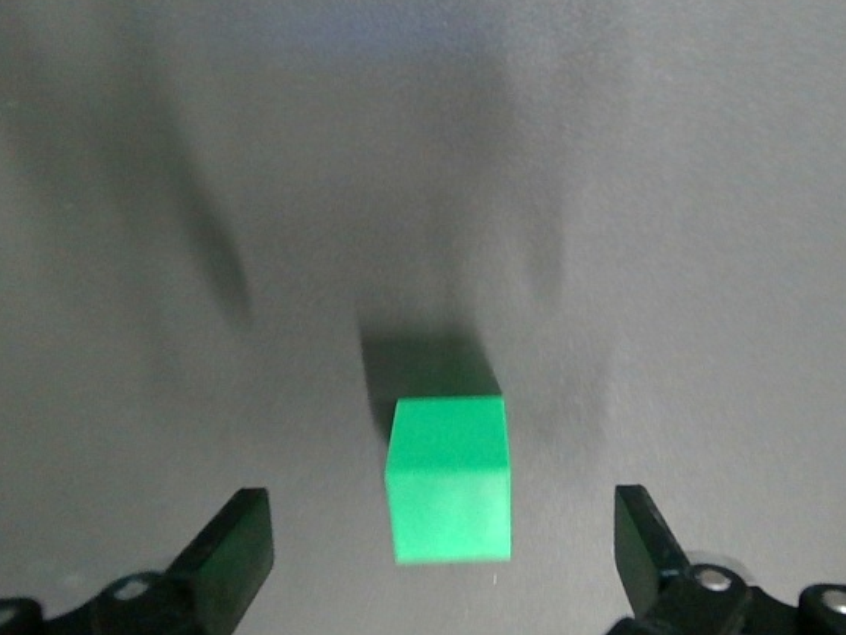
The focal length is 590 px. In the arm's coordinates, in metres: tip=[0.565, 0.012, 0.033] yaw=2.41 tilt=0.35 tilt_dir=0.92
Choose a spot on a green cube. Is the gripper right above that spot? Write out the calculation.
Green cube: at (448, 467)
Going straight down, the gripper lands at: (445, 510)
Offset right in the picture ~ 0.002 m
Offset up in the picture ~ 0.014 m
Picture right, in the arm's axes = (cos(yaw), sin(yaw)) = (cos(2.41), sin(2.41)) = (-0.744, 0.668)
Picture up, in the arm's axes = (-sin(yaw), cos(yaw)) = (-0.668, -0.744)
Move = offset right * picture right + offset up * picture up = 0.002 * (-0.744, 0.668) + 0.014 * (-0.668, -0.744) = (-0.011, -0.009) m
Target = tip + move = (0.565, 0.012) + (-0.011, -0.009) = (0.554, 0.003) m
Distance to move = sqrt((-0.011)**2 + (-0.009)**2) = 0.014 m
Lined up (within 0.02 m)? 0.014 < 0.02, so yes
